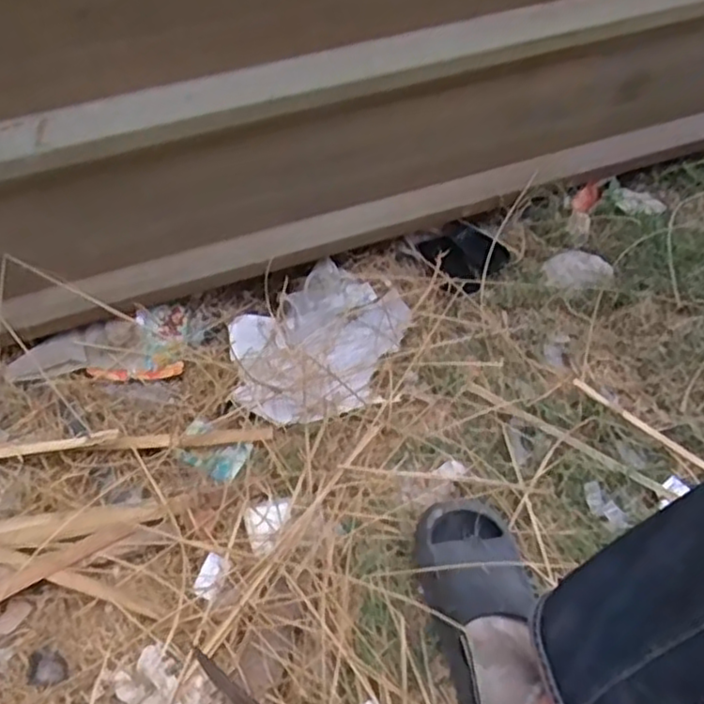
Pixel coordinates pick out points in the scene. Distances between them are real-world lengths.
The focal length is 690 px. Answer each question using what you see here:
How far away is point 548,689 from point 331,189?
2.666 feet

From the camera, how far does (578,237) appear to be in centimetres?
112.4

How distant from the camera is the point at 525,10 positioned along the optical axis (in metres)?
0.897

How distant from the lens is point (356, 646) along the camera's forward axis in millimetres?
755

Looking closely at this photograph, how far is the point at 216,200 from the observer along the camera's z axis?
1056mm

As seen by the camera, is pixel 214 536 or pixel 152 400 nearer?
pixel 214 536

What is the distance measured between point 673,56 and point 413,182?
1.454ft

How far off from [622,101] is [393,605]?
0.889 metres

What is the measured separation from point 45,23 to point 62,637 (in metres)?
0.687

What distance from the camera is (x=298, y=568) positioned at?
0.802 meters

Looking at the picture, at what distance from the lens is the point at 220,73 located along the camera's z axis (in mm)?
831

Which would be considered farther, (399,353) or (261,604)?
(399,353)

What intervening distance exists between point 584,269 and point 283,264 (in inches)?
18.54

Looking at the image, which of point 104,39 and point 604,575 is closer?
point 604,575

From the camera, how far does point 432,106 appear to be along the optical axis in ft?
3.557

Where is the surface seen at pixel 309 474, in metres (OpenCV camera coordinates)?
(-0.055, 0.159, 0.889)

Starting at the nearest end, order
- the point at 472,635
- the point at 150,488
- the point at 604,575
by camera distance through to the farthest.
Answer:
1. the point at 604,575
2. the point at 472,635
3. the point at 150,488

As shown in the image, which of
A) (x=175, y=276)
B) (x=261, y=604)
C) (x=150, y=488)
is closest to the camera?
(x=261, y=604)

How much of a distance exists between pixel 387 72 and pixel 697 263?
0.559 m

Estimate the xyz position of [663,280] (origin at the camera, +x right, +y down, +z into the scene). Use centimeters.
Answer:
(46.7, -10.8, 103.0)

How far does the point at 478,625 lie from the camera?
0.719 metres

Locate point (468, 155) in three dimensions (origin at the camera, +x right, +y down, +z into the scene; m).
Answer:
(0.199, -0.335, 1.168)

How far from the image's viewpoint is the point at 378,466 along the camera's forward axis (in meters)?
0.915
